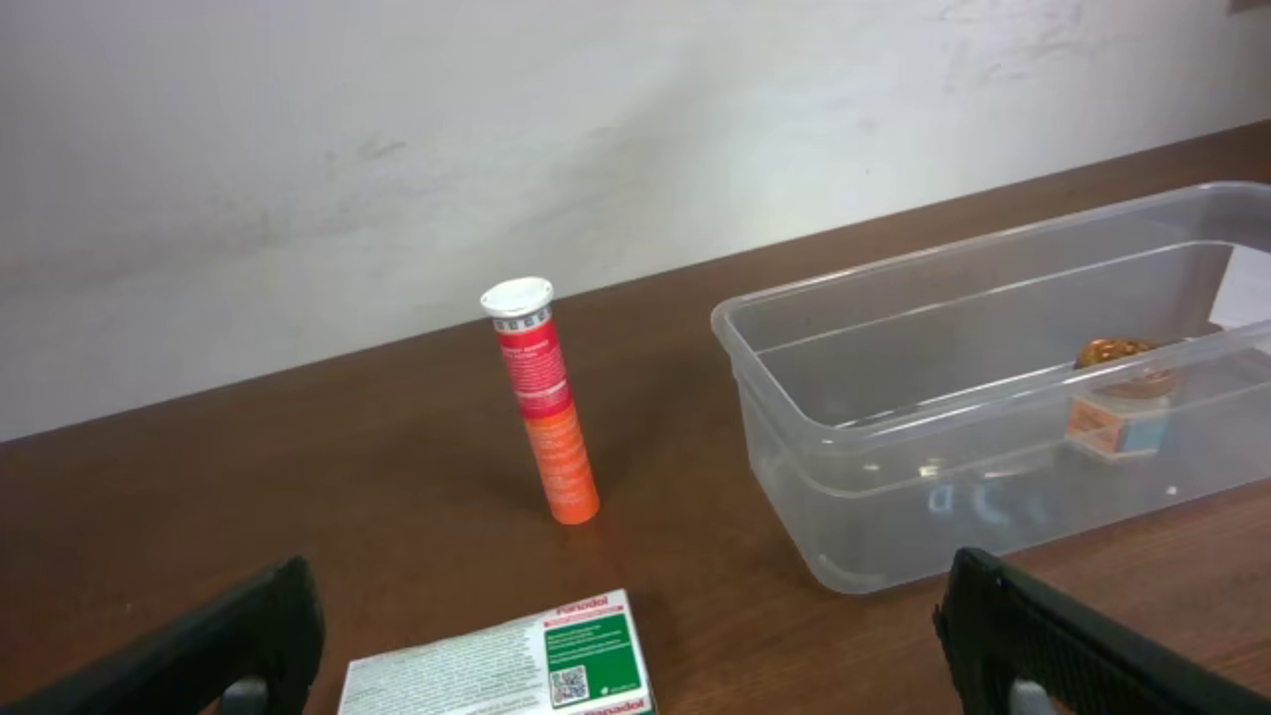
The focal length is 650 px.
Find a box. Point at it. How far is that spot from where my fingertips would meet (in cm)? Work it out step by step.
Where the fingertips would meet: at (631, 587), depth ≈ 9.5 cm
Box: at (499, 666), depth ≈ 25.2 cm
Ahead = object depth - fingertip depth = 25.2 - 9.5 = 15.7 cm
Right of the fingertips ≈ -5.3 cm
Down from the fingertips ≈ 8.7 cm
Total distance = sqrt(ahead^2 + right^2 + down^2) = sqrt(15.7^2 + (-5.3)^2 + 8.7^2) = 18.7 cm
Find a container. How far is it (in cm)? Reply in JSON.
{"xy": [835, 467], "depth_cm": 24.4}
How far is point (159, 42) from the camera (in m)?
0.484
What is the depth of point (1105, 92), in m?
0.683
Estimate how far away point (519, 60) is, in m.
0.544
